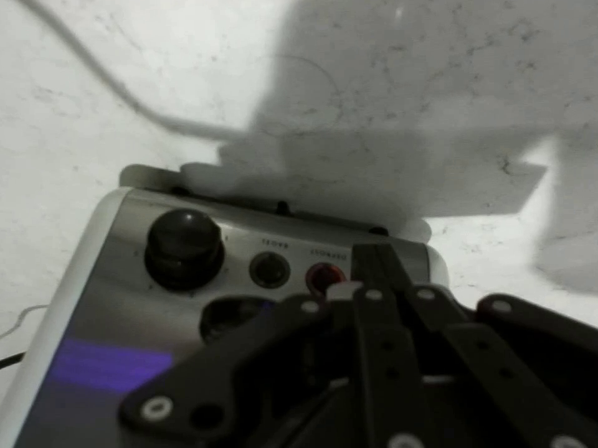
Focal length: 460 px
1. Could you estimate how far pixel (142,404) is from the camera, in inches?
It's roughly 3.4 inches from the lens.
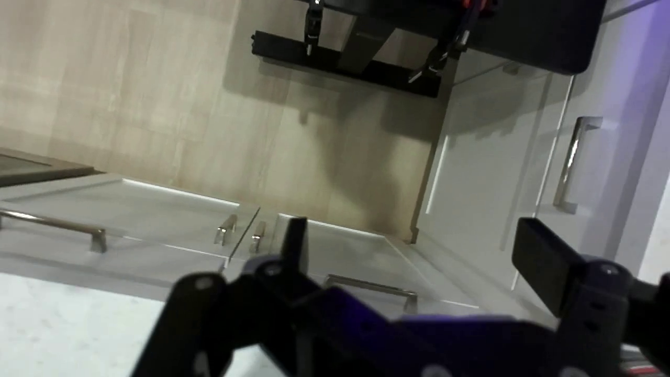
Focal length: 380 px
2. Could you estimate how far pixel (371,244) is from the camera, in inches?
It's roughly 42.2 inches from the lens.
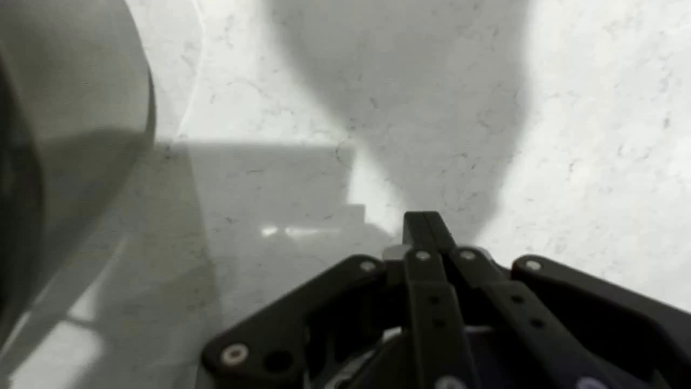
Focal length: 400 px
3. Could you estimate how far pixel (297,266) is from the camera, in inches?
It's roughly 10.1 inches from the lens.
